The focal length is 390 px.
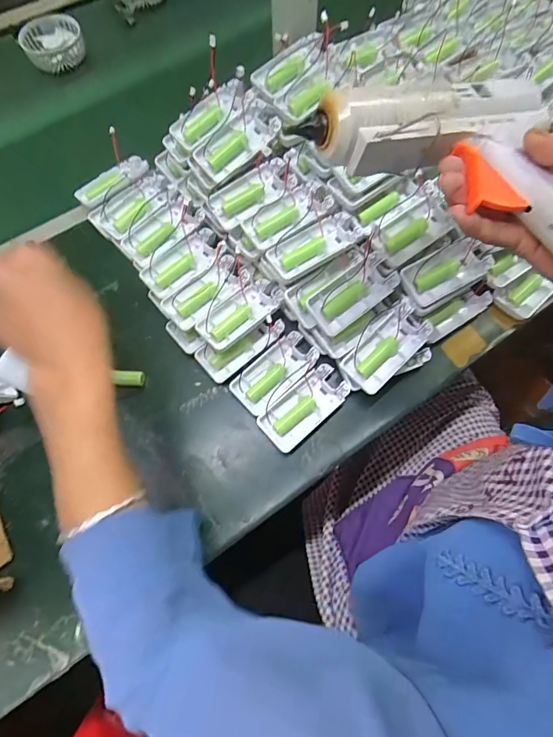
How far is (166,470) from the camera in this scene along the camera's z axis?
387 mm

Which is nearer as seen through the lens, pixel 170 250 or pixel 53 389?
pixel 53 389

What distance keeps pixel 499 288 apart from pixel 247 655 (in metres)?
0.41

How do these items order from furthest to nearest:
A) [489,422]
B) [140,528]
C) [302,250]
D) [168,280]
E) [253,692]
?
[489,422], [168,280], [302,250], [140,528], [253,692]

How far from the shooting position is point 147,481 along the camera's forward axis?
1.253ft

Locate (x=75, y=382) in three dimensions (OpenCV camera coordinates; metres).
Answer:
(-0.133, 0.009, 0.259)

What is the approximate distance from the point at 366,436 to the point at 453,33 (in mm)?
448

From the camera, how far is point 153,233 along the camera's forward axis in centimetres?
44.6

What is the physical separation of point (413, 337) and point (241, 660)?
31.2 centimetres

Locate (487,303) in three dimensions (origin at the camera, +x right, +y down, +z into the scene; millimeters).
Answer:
(232, -71, 432)

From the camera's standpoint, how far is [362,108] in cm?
22.4

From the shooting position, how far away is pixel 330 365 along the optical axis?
0.41 metres

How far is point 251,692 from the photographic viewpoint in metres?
0.18

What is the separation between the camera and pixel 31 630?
13.38 inches

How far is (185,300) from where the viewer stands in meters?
0.41

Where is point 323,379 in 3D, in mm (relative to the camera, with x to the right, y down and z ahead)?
(49, 12, 408)

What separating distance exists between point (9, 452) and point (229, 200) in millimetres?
342

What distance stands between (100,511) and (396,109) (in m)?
0.30

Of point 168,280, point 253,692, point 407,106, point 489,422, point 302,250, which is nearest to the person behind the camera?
point 253,692

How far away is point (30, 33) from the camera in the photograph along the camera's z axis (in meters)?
0.59

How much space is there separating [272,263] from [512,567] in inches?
12.45

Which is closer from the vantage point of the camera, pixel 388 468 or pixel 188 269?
pixel 188 269
